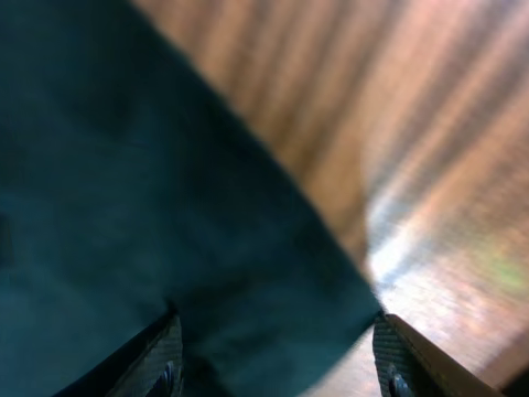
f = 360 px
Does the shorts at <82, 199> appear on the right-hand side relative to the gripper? nope
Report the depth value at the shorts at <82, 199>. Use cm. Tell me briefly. Somewhere near 7.7 centimetres.
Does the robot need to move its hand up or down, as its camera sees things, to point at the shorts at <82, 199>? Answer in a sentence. It's up.
